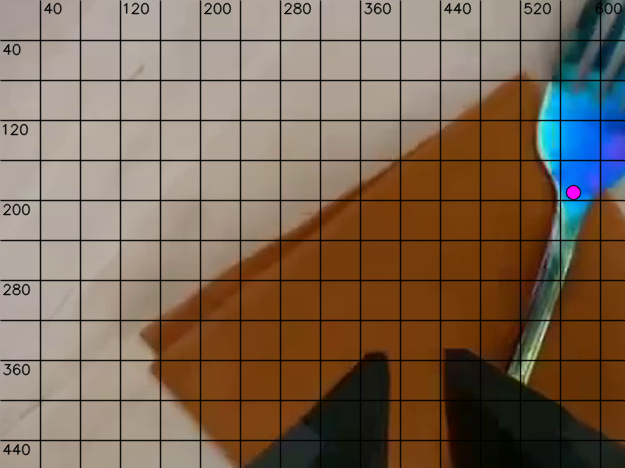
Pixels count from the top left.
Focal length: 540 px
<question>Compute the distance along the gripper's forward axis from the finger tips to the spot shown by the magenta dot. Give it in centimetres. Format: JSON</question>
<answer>{"value_cm": 2.9}</answer>
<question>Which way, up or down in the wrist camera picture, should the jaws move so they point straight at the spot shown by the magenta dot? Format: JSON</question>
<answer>{"value": "up"}</answer>
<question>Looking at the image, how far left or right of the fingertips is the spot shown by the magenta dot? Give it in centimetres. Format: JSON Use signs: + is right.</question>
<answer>{"right_cm": 3.8}</answer>
